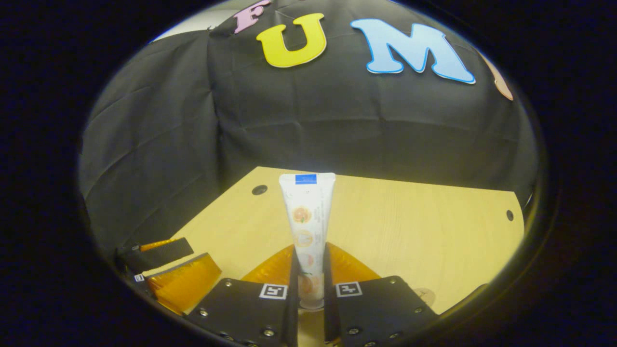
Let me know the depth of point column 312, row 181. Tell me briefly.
9.4 cm.
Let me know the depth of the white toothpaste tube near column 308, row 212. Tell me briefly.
9.8 cm.
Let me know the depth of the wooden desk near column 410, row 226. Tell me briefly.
25.2 cm.
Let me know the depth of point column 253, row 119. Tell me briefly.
59.8 cm.
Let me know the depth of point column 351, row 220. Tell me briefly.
30.7 cm.
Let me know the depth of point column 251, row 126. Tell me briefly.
62.1 cm.
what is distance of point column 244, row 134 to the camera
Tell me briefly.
Point column 244, row 134 sits about 66.6 cm away.
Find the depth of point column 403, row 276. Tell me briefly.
That's 16.1 cm.
